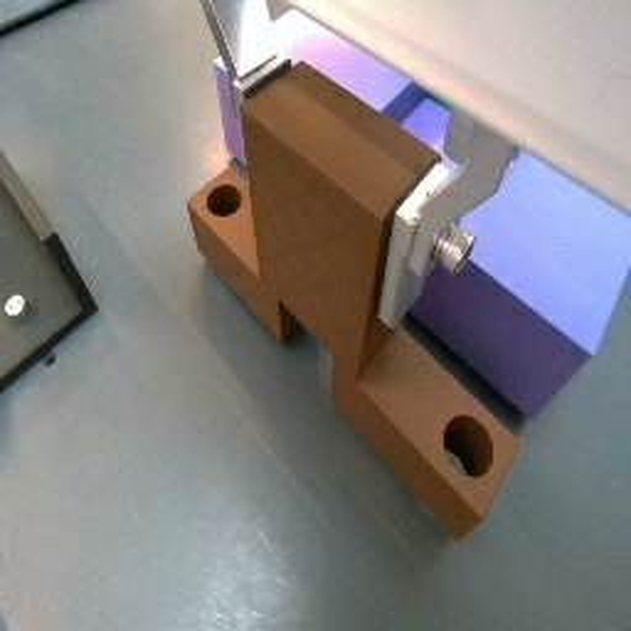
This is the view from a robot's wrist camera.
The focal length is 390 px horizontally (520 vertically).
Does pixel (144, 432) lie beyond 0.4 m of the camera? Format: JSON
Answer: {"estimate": false}
